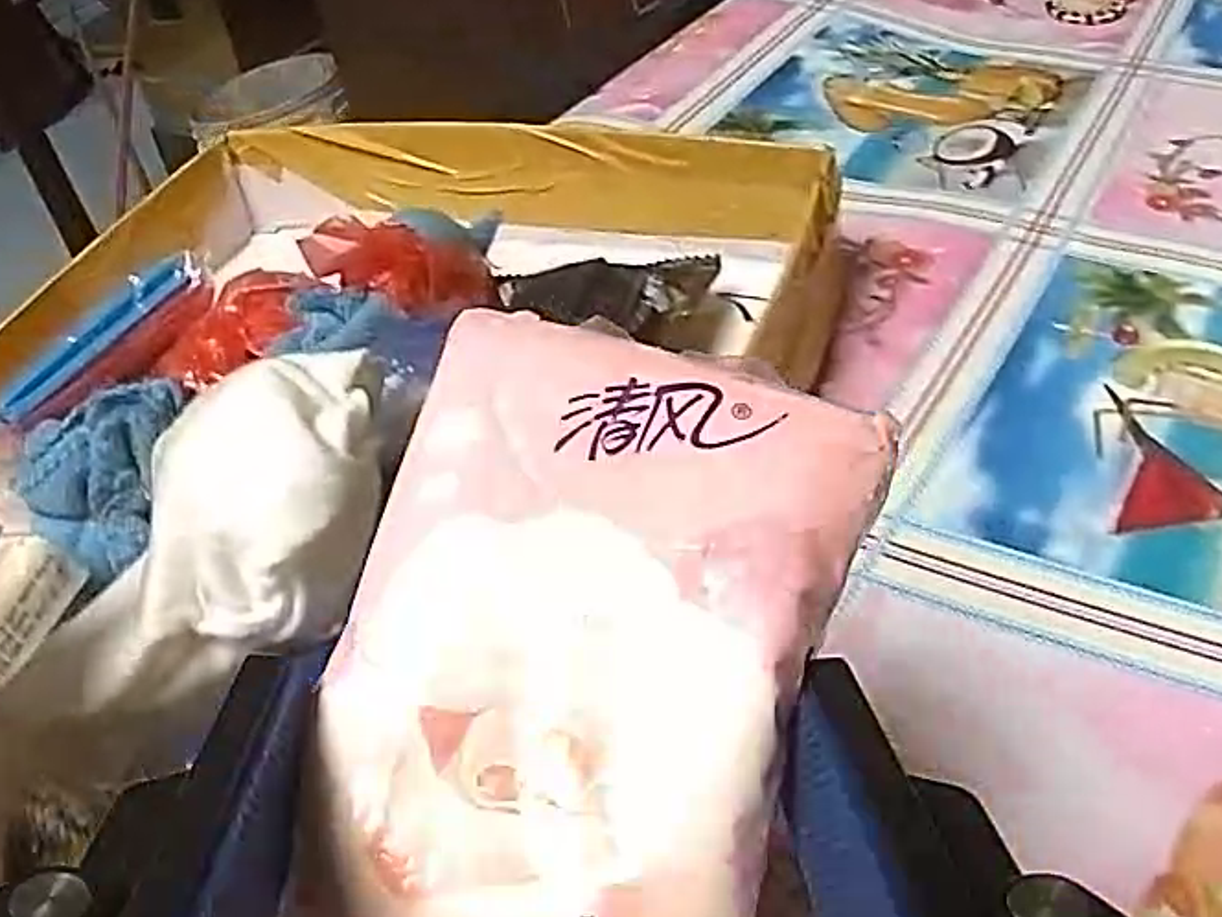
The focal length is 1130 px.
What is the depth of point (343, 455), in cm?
21.3
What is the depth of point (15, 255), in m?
2.65
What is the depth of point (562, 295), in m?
0.29
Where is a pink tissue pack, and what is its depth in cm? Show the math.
Location: (621, 540)
Endpoints: (348, 621), (779, 743)
Size in the image = sqrt((779 - 348)^2 + (743 - 621)^2) = 448 px
Physical size: about 4.7 cm
Distance from the camera = focal length * physical size / size in the image = 1130 * 4.7 / 448 = 11.9 cm
